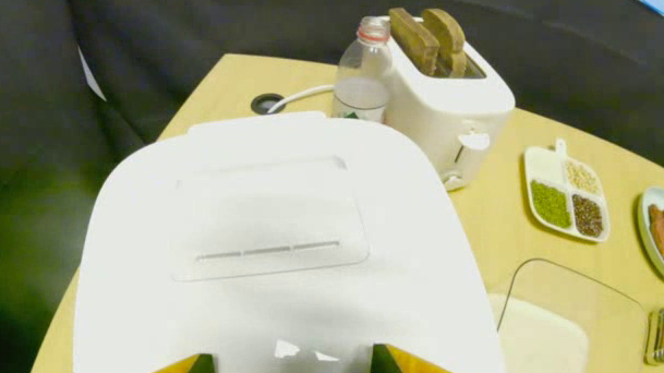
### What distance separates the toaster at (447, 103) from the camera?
approx. 0.344 m

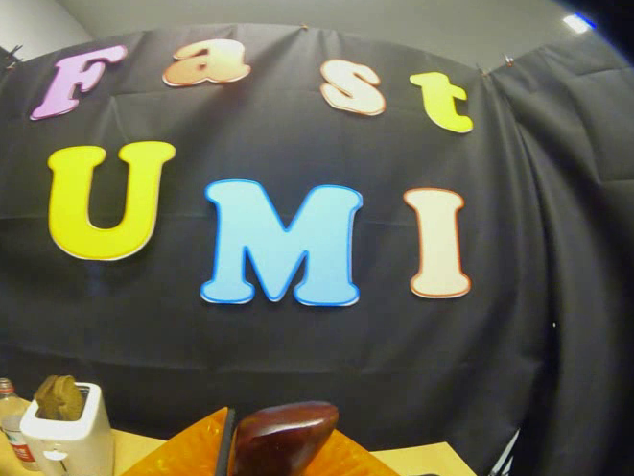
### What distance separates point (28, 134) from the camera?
approx. 0.531 m

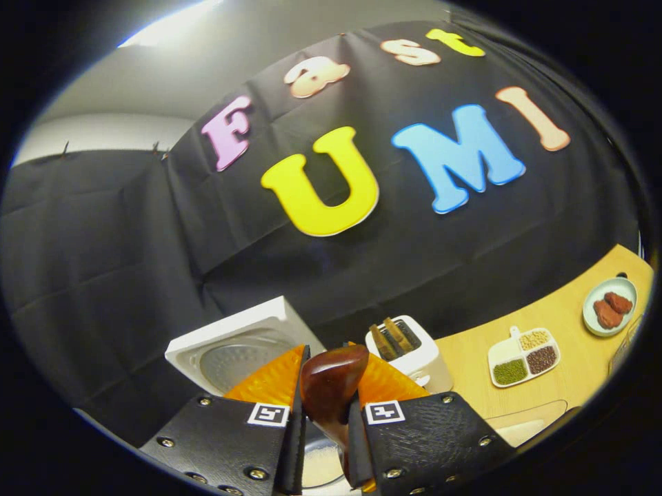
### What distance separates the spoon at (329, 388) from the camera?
approx. 0.064 m

